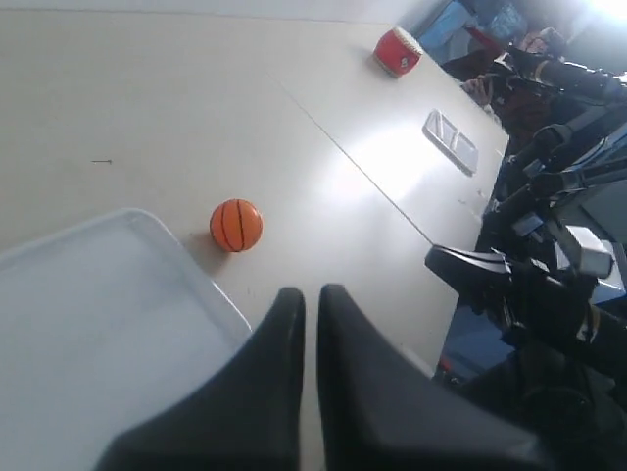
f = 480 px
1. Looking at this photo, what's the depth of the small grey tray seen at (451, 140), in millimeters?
1352 mm.
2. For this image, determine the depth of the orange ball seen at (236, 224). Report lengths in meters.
0.516 m.
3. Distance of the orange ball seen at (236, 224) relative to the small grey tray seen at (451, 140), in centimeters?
98.3 cm.
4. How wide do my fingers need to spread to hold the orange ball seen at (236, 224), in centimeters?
5.7 cm.
